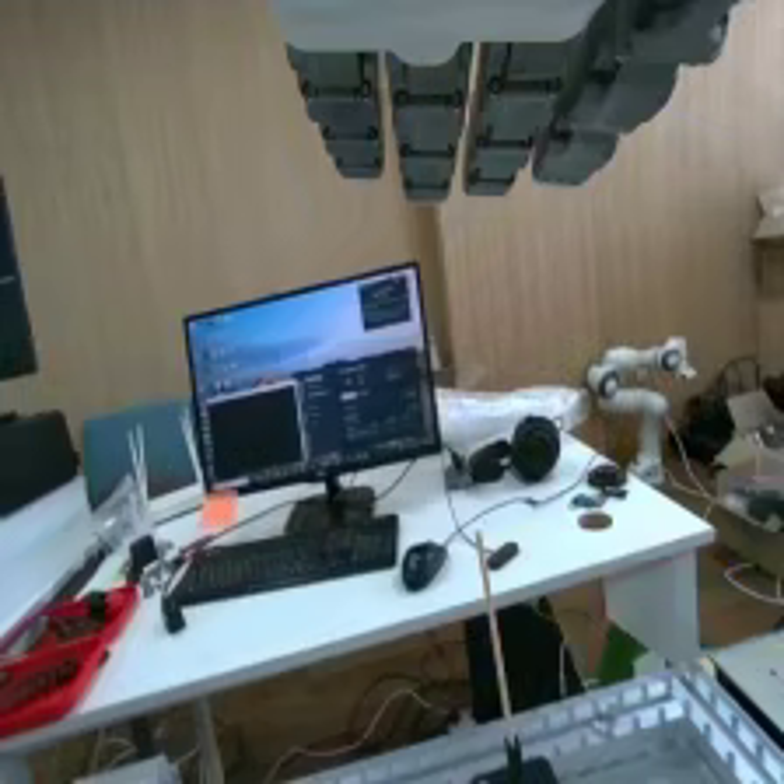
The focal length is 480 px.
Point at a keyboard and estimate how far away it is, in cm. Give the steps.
Pixel: (295, 558)
Opposite edges: (184, 580), (397, 541)
Size in pixels = √((397 − 184)² + (580 − 541)²) = 217 px
Actual size ≈ 42.2 cm
Distance = focal length × actual size ÷ size in pixels = 480 × 42.2 ÷ 217 = 93.3 cm
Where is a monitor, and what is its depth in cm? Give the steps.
Pixel: (323, 383)
Opposite edges: (194, 404), (429, 361)
Size in pixels = √((429 − 194)² + (404 − 361)²) = 239 px
Actual size ≈ 52.9 cm
Distance = focal length × actual size ÷ size in pixels = 480 × 52.9 ÷ 239 = 106.2 cm
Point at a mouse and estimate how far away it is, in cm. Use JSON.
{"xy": [421, 561], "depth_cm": 79.7}
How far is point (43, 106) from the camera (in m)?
2.53
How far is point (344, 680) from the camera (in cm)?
175.9
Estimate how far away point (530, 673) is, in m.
1.01
